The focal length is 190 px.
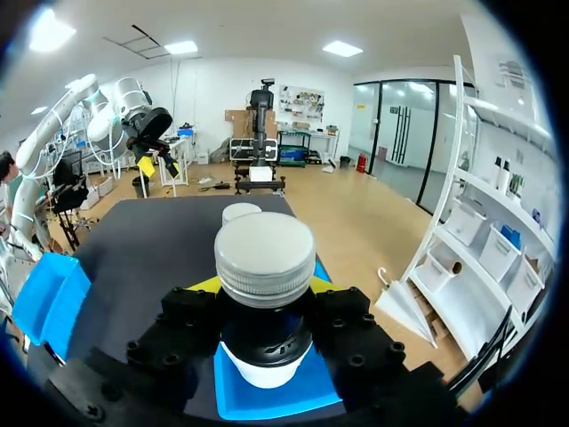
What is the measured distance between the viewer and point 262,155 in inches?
99.52

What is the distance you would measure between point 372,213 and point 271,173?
1477 millimetres

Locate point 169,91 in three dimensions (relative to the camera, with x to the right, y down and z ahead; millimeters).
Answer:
(-2339, -2618, 3128)

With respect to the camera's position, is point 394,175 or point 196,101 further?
point 196,101

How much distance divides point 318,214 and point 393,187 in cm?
220.7

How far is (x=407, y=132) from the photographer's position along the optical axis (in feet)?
8.74

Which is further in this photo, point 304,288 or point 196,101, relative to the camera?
point 196,101

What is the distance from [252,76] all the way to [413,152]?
143.61 inches

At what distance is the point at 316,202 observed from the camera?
2.48 metres

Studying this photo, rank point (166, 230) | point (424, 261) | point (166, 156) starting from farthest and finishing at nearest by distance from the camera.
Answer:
point (424, 261) → point (166, 230) → point (166, 156)

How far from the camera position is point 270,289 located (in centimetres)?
6.9

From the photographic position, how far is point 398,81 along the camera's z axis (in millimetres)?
2498

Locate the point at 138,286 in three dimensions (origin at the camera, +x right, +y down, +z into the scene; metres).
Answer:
(-0.277, 0.159, 0.286)

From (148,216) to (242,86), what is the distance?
401.2cm

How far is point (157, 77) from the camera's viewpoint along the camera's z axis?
9.482 ft

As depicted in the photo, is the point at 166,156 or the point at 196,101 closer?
the point at 166,156

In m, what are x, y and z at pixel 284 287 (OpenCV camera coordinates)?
(0.004, 0.032, 0.070)

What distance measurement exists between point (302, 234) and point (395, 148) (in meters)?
4.02

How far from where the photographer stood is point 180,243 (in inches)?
16.81

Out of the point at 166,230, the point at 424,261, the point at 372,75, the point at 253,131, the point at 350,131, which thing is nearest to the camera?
the point at 166,230

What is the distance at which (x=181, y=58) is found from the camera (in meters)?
2.81

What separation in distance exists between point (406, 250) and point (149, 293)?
211.6cm

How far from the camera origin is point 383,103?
311.4 cm
